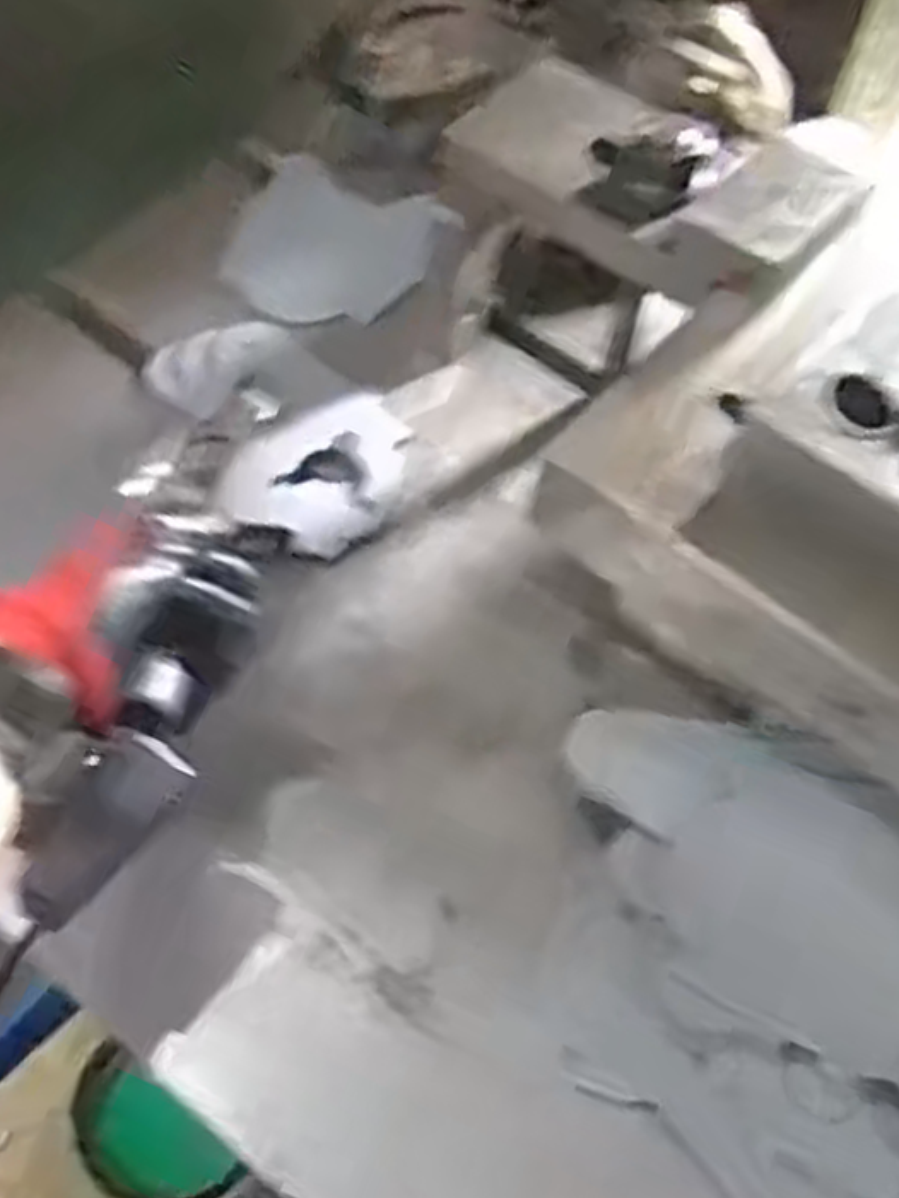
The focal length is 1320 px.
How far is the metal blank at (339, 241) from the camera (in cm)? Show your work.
Edges: (235, 219), (423, 280)
True size ~ 11.9 cm
Size in the image = sqrt((423 - 235)**2 + (280 - 219)**2) = 198 px
Distance = focal length * true size / size in the image = 1320 * 11.9 / 198 = 79.3 cm
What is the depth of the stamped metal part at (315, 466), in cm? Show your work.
Edges: (244, 524), (377, 393)
True size ~ 9.6 cm
Size in the image = sqrt((377 - 244)**2 + (524 - 393)**2) = 187 px
Distance = focal length * true size / size in the image = 1320 * 9.6 / 187 = 67.8 cm
